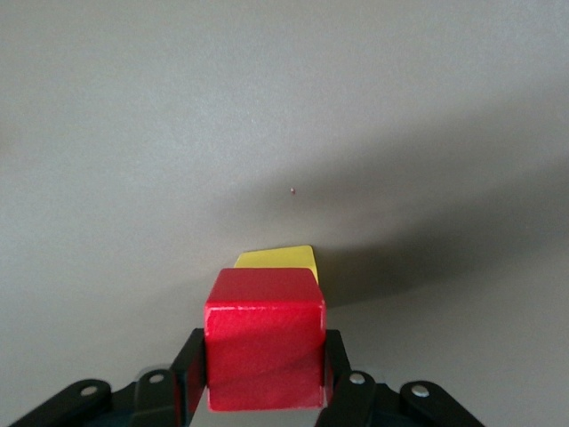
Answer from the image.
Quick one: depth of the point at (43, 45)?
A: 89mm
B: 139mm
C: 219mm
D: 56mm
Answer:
C
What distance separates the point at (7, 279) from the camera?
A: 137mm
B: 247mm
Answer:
B
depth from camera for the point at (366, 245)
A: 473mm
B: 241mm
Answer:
B
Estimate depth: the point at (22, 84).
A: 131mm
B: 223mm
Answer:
B
